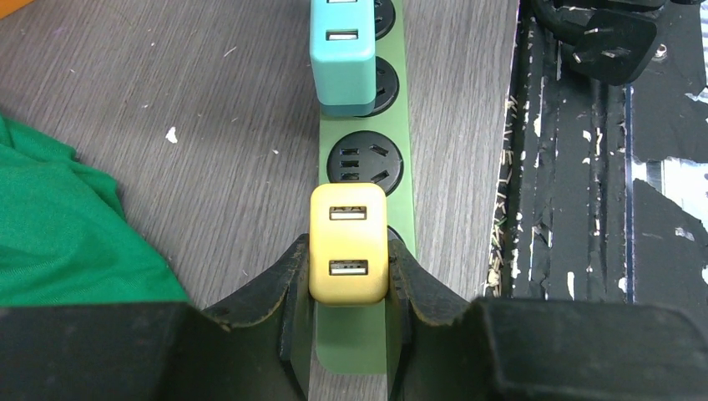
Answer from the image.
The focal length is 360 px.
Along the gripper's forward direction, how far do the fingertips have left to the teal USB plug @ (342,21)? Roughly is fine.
6 cm.

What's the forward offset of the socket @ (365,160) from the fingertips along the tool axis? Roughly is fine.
4 cm.

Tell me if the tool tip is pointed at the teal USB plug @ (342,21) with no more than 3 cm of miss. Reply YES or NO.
NO.

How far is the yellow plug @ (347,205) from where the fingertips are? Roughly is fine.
3 cm.

